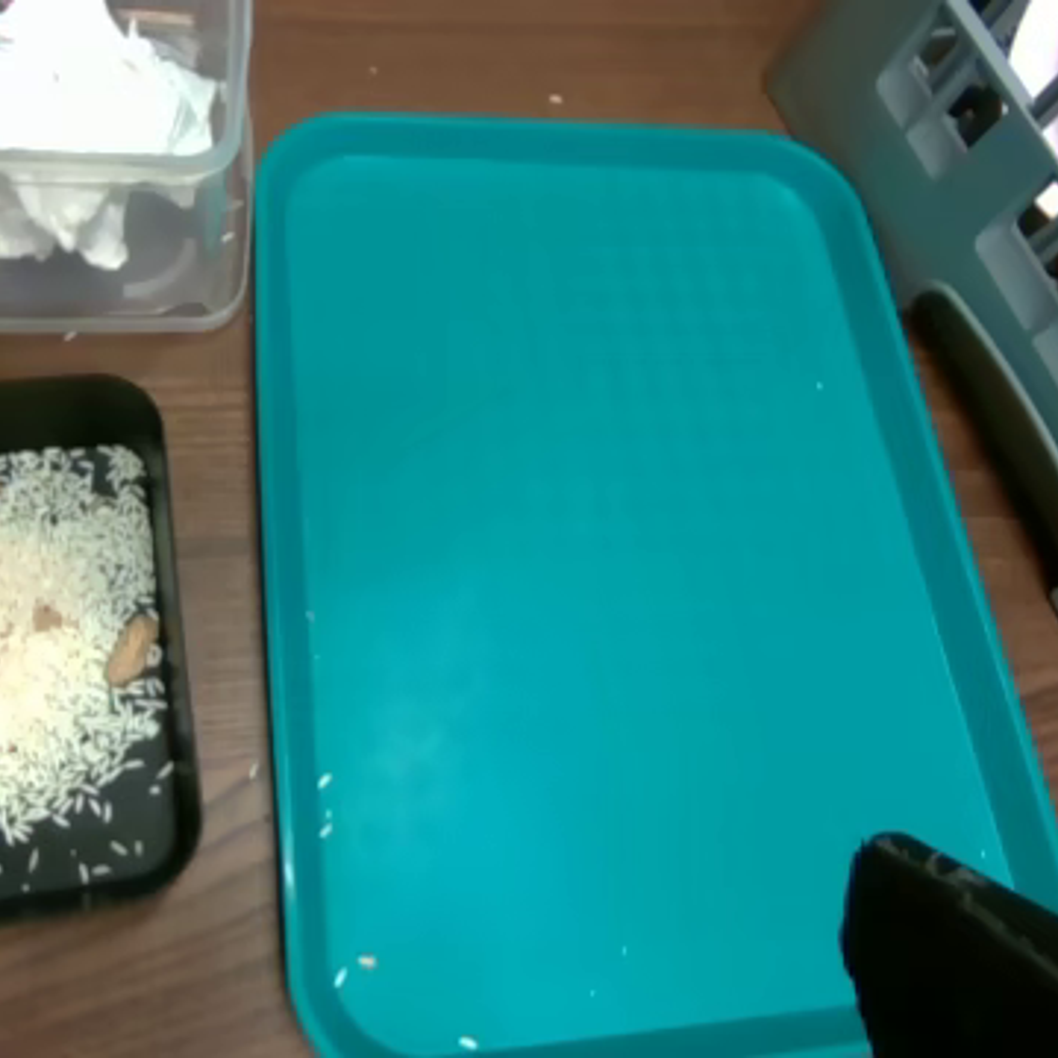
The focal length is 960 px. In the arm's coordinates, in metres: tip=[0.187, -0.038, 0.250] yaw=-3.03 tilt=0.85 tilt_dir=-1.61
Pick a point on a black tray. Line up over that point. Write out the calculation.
Black tray: at (127, 427)
Going straight down, the gripper lands at: (268, 904)
Gap right in the picture ≈ -0.064 m
Gap up in the picture ≈ 0.173 m
Picture right, in the arm's axes = (cos(yaw), sin(yaw)) = (cos(-3.03), sin(-3.03)) = (-0.994, -0.111)
Picture up, in the arm's axes = (-sin(yaw), cos(yaw)) = (0.111, -0.994)
Move = gap right × picture right + gap up × picture up = -0.064 × (-0.994, -0.111) + 0.173 × (0.111, -0.994) = (0.083, -0.165) m
Target = tip + move = (0.187, -0.038) + (0.083, -0.165) = (0.270, -0.203) m
Length of the move = √(0.083² + (-0.165)²) = 0.185 m
Lined up to begin with (within 0.02 m)? 0.185 ≥ 0.02, so no
